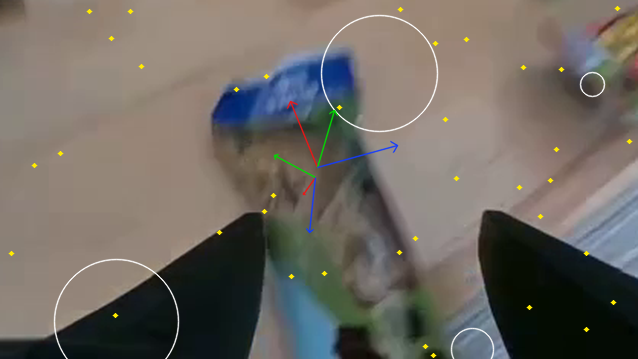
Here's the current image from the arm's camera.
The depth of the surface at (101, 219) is 4.9 in.
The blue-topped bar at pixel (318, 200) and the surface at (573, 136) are 3.5 in apart.
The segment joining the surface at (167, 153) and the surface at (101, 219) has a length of 0.9 in.
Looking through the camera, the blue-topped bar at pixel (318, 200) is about 4.9 in away.
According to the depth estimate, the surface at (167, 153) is 5.3 in from the camera.
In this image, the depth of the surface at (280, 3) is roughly 6.3 in.
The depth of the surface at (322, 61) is 5.6 in.
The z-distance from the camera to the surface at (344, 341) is 4.5 in.
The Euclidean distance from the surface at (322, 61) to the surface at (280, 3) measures 1.3 in.
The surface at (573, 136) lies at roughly 6.2 in from the camera.
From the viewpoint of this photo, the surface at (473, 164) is 5.8 in away.
